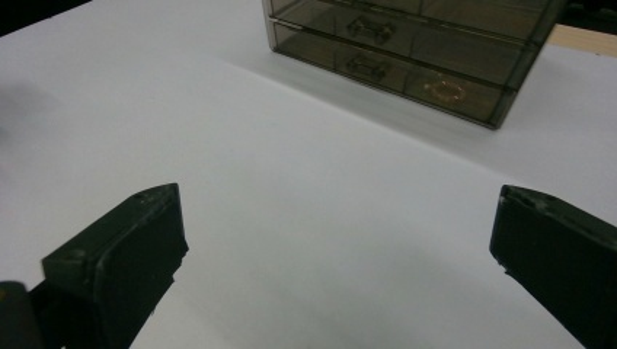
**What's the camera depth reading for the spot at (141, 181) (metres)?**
~0.239 metres

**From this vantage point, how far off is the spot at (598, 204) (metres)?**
~0.200 metres

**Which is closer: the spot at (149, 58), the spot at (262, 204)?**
the spot at (262, 204)

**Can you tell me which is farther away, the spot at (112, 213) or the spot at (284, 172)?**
the spot at (284, 172)

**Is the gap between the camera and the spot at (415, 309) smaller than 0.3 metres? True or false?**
true

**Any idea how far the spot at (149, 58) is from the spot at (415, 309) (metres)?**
~0.358 metres

